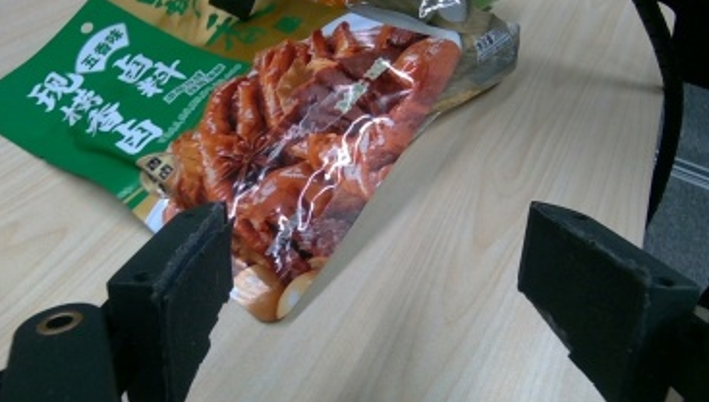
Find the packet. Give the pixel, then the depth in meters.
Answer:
[250,143], 0.200 meters

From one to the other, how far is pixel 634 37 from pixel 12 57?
461 mm

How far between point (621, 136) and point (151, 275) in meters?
0.281

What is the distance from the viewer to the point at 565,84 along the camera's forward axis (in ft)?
0.962

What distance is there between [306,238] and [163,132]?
96 millimetres

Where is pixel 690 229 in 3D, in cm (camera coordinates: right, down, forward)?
(80.1, 6.7, 102.1)

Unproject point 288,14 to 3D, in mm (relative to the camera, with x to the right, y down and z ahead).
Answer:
(-38, -108, 241)

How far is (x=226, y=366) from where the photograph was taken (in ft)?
0.515

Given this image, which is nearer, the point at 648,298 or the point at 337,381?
the point at 648,298

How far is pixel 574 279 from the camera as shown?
8.4 cm

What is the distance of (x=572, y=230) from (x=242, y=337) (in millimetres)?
128

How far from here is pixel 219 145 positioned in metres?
0.201

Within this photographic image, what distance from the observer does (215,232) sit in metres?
0.087

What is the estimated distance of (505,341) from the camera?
0.172m

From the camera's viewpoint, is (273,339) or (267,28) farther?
(267,28)

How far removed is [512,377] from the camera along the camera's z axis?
16.3 centimetres

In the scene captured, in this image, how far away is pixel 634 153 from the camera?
0.824ft

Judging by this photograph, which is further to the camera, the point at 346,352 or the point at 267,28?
the point at 267,28
